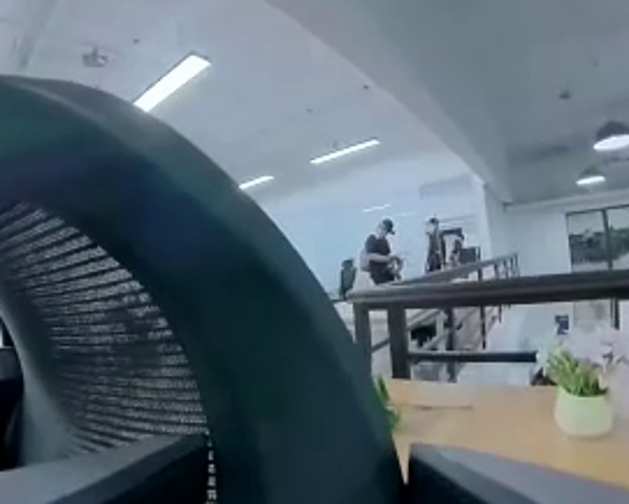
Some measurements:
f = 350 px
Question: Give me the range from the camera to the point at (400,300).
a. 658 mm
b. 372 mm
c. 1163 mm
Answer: c.

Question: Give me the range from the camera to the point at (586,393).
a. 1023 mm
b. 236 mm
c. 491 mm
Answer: c.

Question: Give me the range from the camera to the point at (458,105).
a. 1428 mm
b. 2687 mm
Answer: b.

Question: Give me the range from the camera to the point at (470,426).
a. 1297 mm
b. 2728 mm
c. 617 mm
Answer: c.

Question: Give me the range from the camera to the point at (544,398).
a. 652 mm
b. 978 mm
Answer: a.

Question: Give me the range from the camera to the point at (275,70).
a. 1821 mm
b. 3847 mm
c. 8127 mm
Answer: b.

